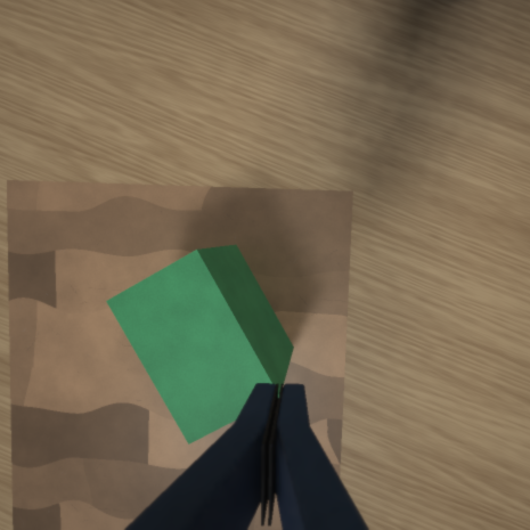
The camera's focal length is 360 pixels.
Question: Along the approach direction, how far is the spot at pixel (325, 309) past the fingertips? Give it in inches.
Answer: 6 in

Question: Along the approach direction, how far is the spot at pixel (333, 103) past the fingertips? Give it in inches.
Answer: 6 in

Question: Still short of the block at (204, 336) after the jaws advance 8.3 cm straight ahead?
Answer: nope

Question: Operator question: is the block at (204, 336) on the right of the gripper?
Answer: nope

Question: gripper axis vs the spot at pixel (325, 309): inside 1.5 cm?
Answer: nope

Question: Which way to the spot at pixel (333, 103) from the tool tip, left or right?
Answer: right

